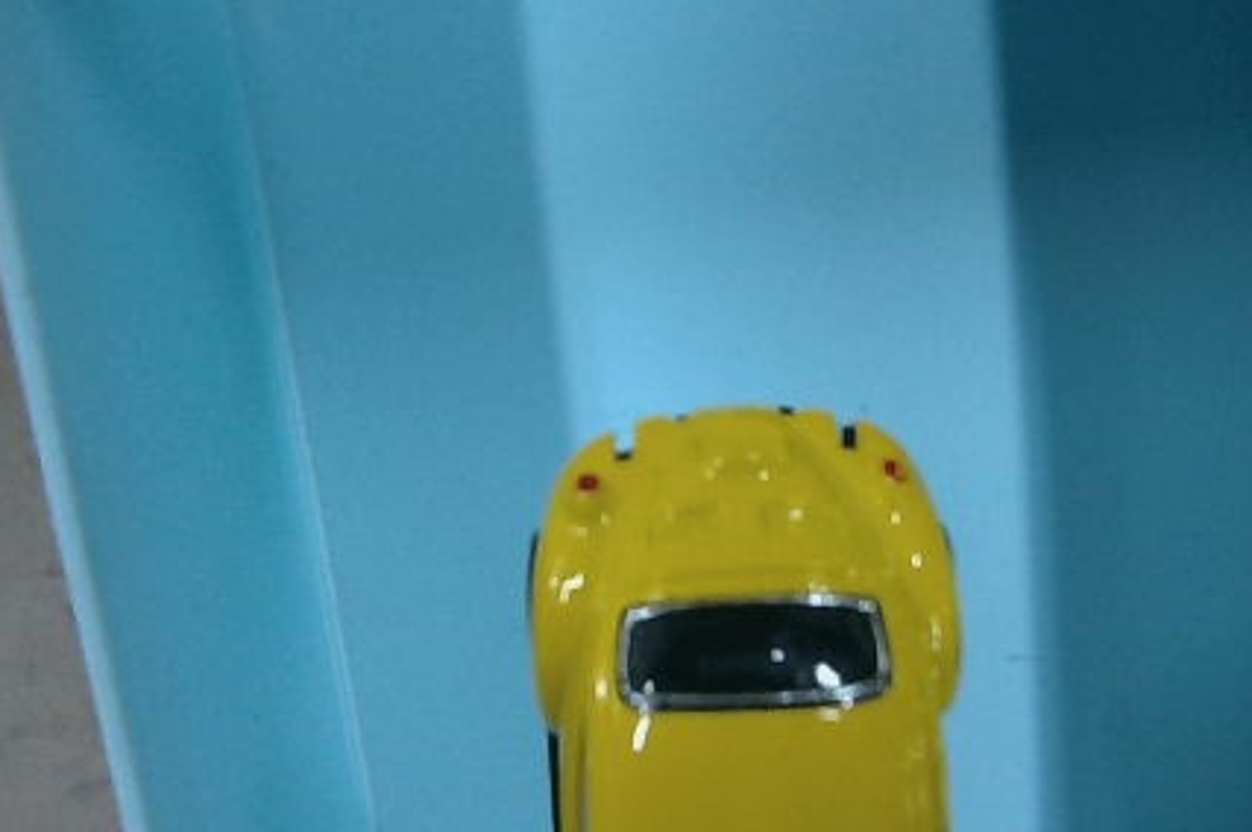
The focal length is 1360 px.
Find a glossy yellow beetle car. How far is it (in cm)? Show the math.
Location: (743, 572)
Opposite edges: (558, 773), (942, 773)
Size in pixels = 942 - 558 = 384 px
Actual size ~ 4.1 cm
Distance from the camera = focal length * actual size / size in pixels = 1360 * 4.1 / 384 = 14.5 cm
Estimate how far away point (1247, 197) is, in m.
0.291
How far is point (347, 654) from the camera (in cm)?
31.3
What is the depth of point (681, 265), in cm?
29.3
